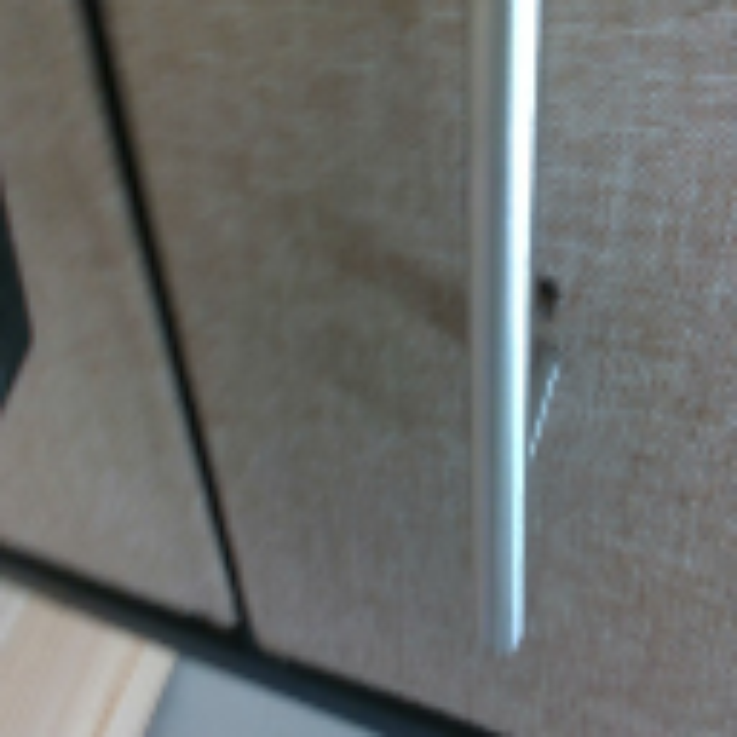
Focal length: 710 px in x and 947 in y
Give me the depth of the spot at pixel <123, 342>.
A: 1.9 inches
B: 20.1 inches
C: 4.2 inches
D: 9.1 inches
D
